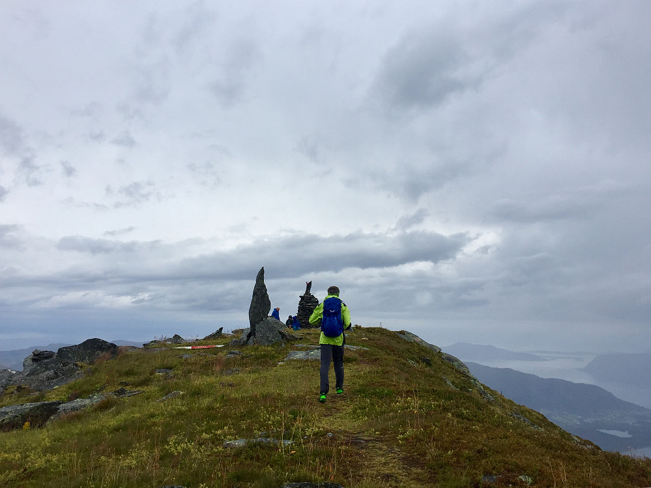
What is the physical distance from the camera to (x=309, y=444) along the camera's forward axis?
9.98 meters

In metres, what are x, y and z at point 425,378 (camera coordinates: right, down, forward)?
(4.92, 6.66, 18.84)

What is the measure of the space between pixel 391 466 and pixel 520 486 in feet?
8.78

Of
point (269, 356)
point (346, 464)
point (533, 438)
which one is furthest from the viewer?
point (269, 356)

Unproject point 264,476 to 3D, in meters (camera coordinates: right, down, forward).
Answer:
(-1.29, 4.96, 8.14)

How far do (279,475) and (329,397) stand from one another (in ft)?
23.3

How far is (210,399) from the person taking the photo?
15867mm

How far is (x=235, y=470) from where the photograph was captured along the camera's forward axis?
871 centimetres

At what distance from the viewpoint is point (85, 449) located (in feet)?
38.7

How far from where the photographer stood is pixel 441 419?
38.1 feet

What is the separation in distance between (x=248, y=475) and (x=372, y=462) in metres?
2.87

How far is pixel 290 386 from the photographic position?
56.4 feet

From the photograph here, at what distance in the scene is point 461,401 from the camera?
1443cm

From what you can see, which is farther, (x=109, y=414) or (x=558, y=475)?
(x=109, y=414)

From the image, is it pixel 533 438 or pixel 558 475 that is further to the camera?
pixel 533 438

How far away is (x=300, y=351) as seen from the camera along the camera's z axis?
26.0 meters

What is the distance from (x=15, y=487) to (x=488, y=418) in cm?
1348

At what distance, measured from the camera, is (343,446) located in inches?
391

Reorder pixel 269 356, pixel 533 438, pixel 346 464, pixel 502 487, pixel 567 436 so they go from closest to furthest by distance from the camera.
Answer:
pixel 502 487 → pixel 346 464 → pixel 533 438 → pixel 567 436 → pixel 269 356

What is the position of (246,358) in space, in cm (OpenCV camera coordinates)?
(-526, 761, 2548)

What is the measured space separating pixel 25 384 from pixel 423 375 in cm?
2602

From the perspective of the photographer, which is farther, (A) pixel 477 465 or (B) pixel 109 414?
(B) pixel 109 414

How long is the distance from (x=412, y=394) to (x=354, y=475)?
7295 millimetres
